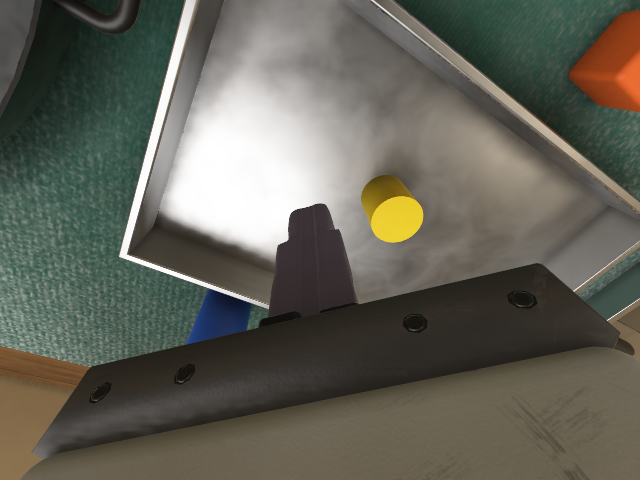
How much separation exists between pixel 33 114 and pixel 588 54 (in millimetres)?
448

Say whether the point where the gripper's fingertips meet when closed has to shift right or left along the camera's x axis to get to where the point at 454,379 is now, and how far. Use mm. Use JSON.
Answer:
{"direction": "right", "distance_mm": 26}

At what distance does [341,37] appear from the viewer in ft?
0.706

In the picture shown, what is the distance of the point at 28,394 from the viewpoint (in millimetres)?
1536

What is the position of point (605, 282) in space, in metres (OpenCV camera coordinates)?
(0.369, 0.055, 0.374)

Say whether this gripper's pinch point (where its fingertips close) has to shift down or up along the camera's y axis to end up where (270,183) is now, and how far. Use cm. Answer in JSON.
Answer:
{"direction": "up", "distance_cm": 4.4}

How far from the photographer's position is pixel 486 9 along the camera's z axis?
0.707 feet

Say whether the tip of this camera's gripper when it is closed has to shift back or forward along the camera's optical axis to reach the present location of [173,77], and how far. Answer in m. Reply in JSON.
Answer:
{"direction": "forward", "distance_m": 0.029}

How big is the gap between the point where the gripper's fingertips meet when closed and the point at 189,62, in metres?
0.139

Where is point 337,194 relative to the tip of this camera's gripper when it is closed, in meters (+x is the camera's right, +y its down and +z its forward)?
(0.021, -0.035, 0.130)

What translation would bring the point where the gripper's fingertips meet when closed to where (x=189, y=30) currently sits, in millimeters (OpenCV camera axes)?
(-73, -113, 17)

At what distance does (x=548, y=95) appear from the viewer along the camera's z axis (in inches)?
9.83

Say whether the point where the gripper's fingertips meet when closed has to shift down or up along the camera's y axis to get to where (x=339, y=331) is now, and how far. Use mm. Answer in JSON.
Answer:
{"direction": "down", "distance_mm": 29}

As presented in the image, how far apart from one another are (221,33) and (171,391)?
0.239 metres

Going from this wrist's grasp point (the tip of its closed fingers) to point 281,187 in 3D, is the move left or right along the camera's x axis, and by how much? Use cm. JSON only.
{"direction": "left", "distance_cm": 3.3}

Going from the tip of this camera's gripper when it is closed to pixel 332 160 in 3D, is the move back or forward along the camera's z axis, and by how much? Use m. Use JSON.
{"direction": "forward", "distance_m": 0.112}

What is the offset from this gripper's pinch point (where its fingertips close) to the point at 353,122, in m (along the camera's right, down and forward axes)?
(0.033, -0.091, 0.095)

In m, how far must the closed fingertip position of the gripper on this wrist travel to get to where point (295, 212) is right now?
0.013

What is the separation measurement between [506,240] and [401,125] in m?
0.184

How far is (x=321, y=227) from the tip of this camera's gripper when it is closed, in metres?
0.028
